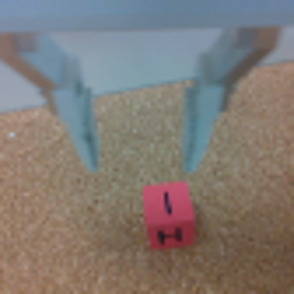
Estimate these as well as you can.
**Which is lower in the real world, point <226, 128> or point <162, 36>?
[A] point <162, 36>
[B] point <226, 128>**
B

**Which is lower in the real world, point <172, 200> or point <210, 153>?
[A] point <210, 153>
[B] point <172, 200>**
A

